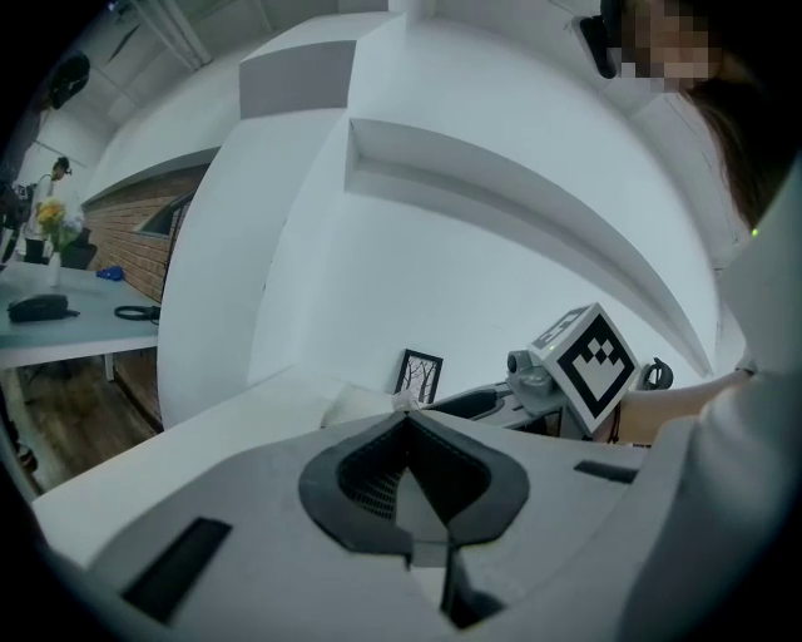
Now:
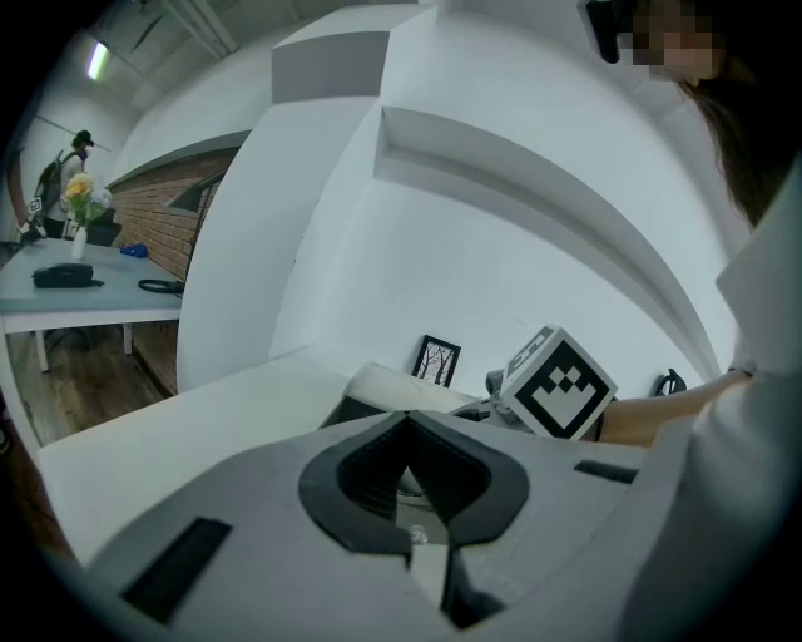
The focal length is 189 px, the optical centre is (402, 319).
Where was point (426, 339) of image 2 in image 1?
[407, 353]
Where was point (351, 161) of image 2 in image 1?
[322, 176]
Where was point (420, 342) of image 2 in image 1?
[401, 357]
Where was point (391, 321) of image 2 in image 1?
[371, 337]
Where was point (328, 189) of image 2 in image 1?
[298, 207]
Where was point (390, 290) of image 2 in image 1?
[367, 305]
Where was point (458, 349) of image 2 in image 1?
[440, 361]
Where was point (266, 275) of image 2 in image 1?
[238, 298]
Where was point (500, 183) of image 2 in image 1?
[474, 191]
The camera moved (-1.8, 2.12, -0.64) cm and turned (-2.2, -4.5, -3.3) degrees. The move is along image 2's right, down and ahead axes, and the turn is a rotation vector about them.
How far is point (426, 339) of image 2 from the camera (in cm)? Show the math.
In image 1: (407, 353)
Lens distortion: small
Corrected for the turn = (407, 353) rotated by (2.2, 4.5, 3.3) degrees = (420, 346)
Shift in y = 346 - 339 = 7 px, too small to triangulate
Estimated depth ~ 53.0 cm
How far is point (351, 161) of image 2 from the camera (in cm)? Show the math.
In image 1: (322, 176)
Lens distortion: too large to triangulate
Estimated depth ~ 37.7 cm
